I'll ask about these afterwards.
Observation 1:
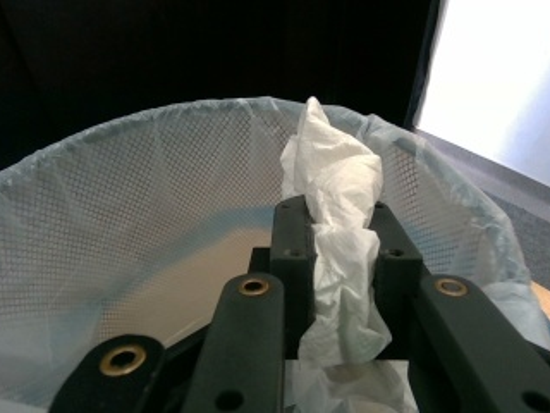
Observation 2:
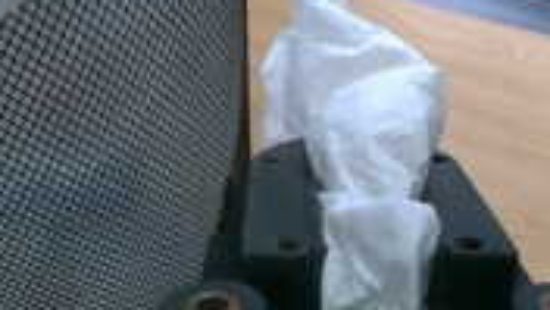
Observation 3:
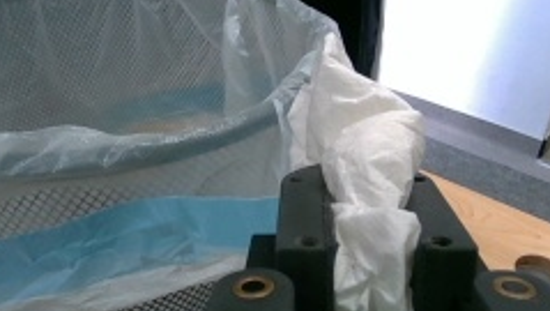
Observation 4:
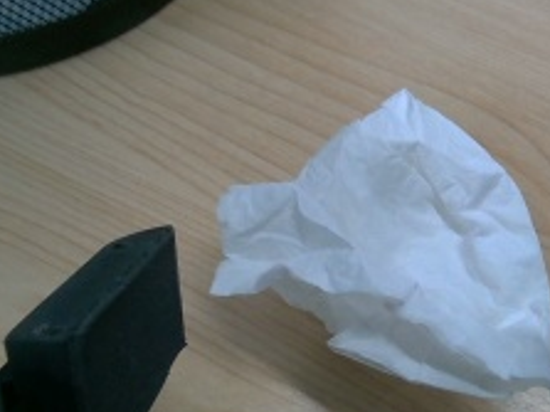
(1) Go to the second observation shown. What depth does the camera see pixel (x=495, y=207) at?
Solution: 39.5 cm
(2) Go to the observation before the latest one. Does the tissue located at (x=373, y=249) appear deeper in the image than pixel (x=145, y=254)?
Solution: No
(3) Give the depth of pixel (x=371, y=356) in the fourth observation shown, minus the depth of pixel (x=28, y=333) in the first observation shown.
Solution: -8.5 cm
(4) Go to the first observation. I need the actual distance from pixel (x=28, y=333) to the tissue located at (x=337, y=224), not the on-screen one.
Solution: 18.2 cm
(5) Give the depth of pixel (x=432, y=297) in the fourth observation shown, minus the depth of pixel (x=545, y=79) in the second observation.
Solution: -39.1 cm
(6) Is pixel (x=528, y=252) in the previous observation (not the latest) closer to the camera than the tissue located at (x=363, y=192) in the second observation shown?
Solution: No
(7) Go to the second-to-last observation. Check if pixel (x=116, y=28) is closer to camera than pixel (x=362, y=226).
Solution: No
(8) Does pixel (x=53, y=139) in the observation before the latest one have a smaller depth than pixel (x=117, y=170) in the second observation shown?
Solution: Yes
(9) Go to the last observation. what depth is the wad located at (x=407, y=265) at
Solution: 11.4 cm
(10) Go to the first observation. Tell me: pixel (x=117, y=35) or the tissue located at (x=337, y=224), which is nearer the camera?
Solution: The tissue located at (x=337, y=224)
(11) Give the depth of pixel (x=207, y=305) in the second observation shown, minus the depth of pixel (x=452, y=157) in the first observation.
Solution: -169.6 cm
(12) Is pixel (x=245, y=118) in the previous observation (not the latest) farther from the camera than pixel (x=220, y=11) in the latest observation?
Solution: No
